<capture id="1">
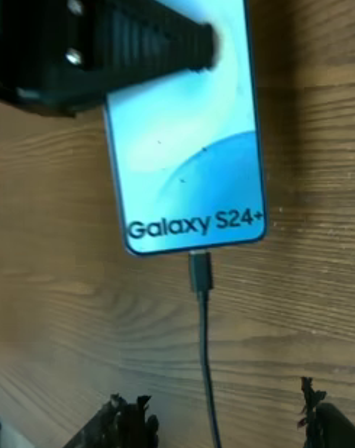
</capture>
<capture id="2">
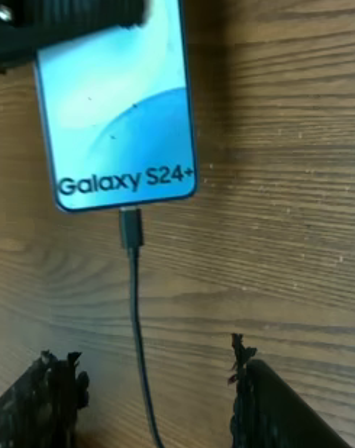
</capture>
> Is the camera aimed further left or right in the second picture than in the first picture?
Right
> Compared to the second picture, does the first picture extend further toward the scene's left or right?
Left
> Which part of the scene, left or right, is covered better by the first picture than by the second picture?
Left
